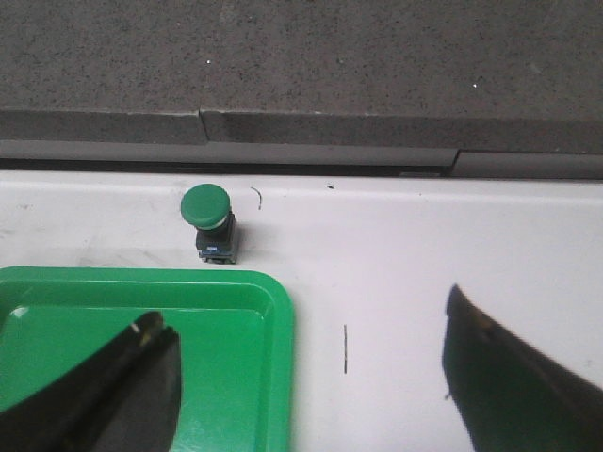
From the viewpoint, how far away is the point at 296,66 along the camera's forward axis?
402 mm

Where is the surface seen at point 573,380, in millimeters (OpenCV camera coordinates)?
(46, 27, 78)

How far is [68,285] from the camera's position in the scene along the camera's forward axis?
14.62 inches

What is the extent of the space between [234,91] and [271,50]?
5.9 centimetres

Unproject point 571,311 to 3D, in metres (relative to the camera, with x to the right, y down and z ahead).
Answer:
(0.221, 0.078, 0.379)

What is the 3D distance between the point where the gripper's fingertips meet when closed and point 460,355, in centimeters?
3.5

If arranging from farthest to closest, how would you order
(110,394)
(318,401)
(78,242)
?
(78,242) > (318,401) > (110,394)

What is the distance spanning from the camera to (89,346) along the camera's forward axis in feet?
1.22

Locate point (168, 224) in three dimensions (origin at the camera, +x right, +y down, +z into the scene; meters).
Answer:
(-0.121, 0.009, 0.430)

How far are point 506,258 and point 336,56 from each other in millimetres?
230

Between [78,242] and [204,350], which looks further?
[78,242]

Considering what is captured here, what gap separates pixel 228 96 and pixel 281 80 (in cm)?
4.7

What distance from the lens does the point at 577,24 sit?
16.69 inches

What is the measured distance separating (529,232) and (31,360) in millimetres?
430

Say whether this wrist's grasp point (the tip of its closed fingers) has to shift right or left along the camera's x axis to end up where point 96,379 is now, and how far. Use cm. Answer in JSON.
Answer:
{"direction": "left", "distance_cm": 3.8}

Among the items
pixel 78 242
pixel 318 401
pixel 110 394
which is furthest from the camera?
pixel 78 242

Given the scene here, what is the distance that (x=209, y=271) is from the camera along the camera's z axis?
14.58 inches

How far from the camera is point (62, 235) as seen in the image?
1.398 feet

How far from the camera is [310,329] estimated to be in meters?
0.38

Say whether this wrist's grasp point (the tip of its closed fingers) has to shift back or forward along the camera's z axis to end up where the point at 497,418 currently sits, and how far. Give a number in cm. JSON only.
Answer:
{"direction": "back", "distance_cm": 2.9}

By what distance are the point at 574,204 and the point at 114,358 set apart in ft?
1.48

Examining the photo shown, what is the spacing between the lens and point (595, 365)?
1.169 ft

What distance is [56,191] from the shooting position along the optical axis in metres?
0.45

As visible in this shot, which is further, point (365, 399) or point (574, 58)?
point (574, 58)

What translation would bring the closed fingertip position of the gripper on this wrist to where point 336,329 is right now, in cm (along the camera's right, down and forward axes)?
(2.8, 6.0, 25.9)

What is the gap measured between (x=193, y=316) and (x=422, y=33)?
319mm

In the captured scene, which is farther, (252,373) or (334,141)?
(334,141)
